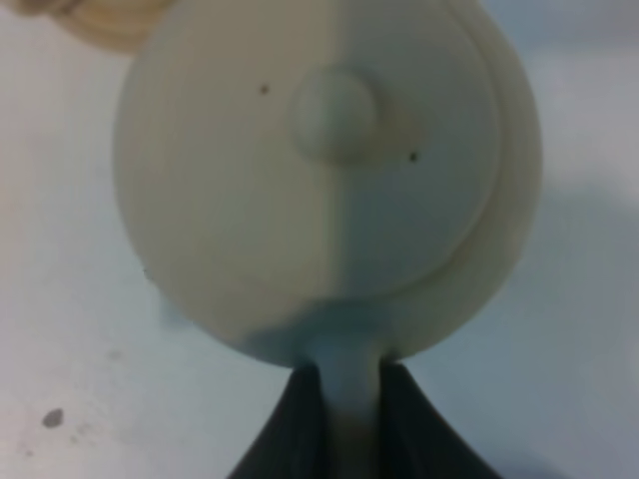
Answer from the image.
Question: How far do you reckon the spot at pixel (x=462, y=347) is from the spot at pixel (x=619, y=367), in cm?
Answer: 6.2cm.

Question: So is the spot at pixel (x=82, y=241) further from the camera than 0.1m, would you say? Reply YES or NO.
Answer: YES.

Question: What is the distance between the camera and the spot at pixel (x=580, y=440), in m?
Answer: 0.225m.

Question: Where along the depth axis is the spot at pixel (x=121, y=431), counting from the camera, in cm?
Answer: 20.0cm.

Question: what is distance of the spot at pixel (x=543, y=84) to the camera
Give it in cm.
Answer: 23.1cm.

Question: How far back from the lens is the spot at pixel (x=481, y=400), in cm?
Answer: 22.0cm.

